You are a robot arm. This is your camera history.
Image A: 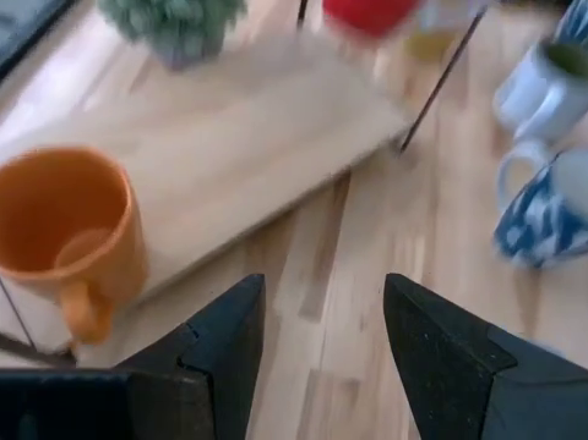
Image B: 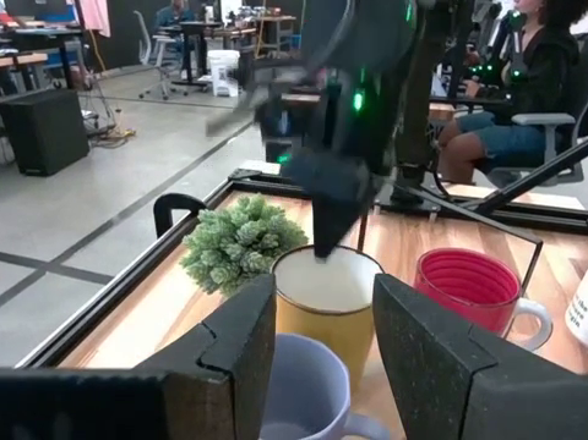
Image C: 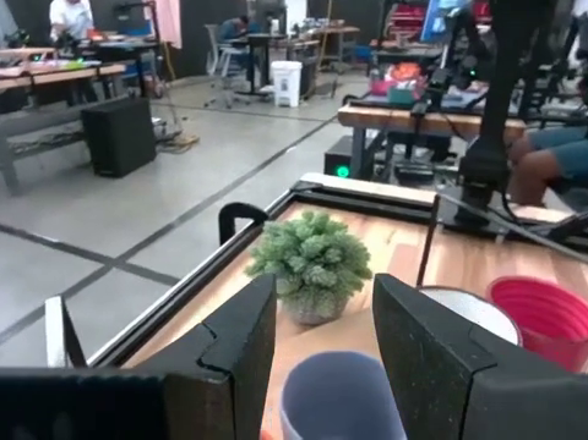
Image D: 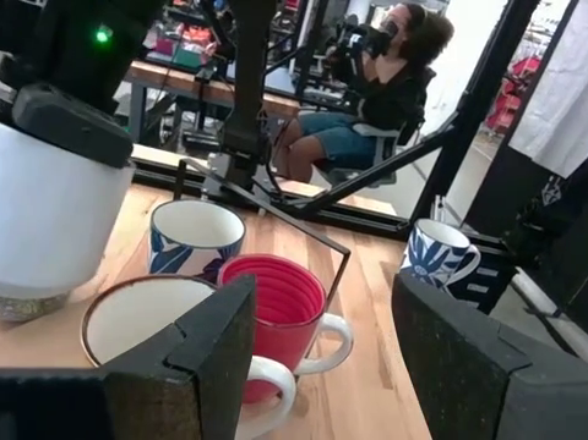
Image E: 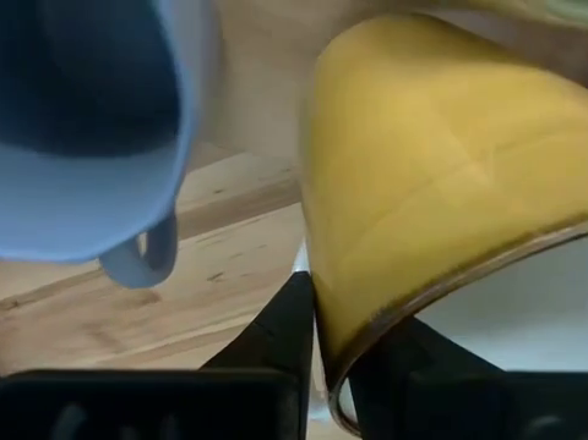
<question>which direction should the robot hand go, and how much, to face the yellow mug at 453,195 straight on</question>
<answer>right by 2 cm / up by 4 cm</answer>
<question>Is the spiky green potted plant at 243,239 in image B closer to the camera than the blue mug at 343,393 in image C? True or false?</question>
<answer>false</answer>
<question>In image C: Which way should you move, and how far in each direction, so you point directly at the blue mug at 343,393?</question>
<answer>right by 3 cm / down by 17 cm</answer>
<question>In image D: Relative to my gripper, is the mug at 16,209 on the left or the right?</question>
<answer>left</answer>
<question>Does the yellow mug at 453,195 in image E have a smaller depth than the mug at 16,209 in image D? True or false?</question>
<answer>true</answer>
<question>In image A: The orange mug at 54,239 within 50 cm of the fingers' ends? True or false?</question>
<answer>true</answer>
